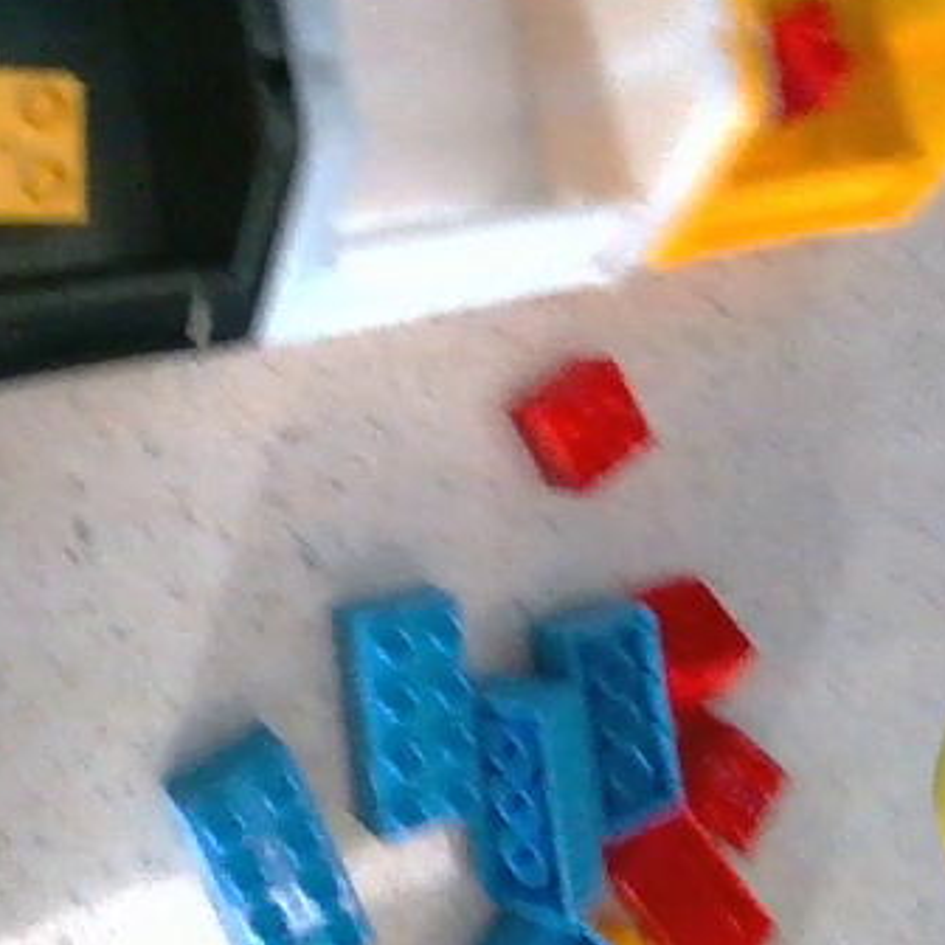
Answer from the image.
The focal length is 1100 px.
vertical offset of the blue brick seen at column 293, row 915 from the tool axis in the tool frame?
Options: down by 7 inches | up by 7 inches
down by 7 inches
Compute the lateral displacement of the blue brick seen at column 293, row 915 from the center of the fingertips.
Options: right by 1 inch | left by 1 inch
left by 1 inch
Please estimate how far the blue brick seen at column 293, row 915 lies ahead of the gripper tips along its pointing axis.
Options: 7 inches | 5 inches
5 inches
